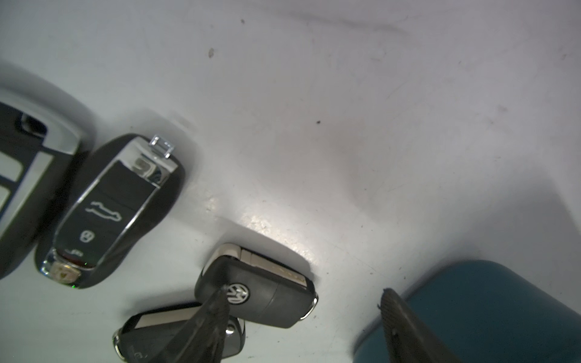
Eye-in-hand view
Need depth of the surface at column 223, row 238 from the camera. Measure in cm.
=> Depth: 11.0 cm.
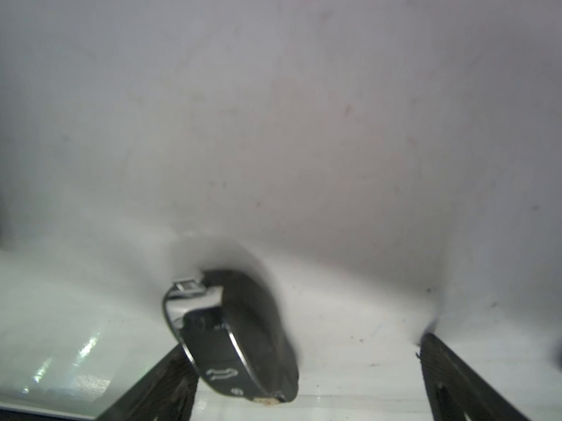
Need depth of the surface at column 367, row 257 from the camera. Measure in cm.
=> Depth: 6.8 cm.
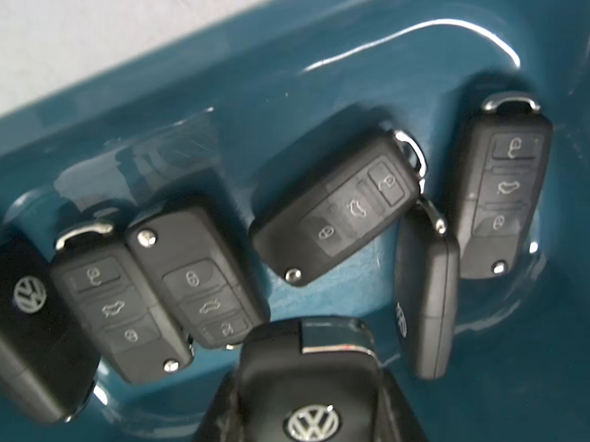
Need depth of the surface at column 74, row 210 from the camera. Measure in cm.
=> Depth: 12.7 cm.
